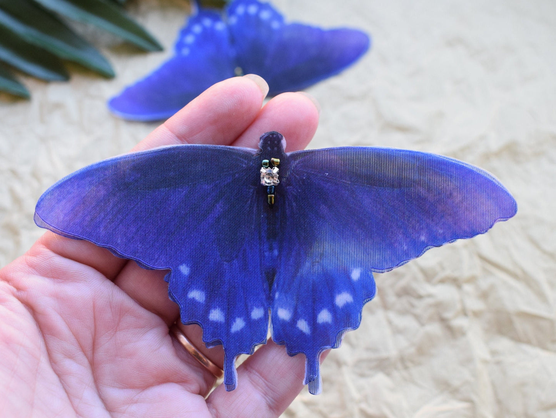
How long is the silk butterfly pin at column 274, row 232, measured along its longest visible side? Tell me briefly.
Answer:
Along its longest axis, the silk butterfly pin at column 274, row 232 measures 11.1cm.
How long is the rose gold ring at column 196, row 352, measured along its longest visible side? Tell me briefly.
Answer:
Along its longest axis, the rose gold ring at column 196, row 352 measures 1.9cm.
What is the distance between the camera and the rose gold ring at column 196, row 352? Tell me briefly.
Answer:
The z-distance from the camera to the rose gold ring at column 196, row 352 is 15.7cm.
